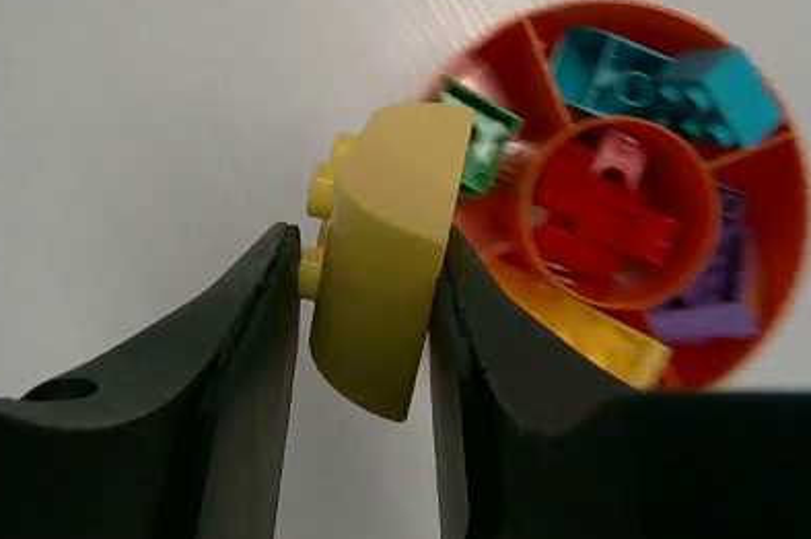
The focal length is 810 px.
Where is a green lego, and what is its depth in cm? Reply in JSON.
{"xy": [497, 124], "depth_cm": 29.9}
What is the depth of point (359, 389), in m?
0.129
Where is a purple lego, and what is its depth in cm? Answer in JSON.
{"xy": [709, 313], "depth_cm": 26.9}
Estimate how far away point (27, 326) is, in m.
0.377
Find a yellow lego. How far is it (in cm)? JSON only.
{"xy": [383, 200], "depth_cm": 12.7}
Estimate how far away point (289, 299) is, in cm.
12.3
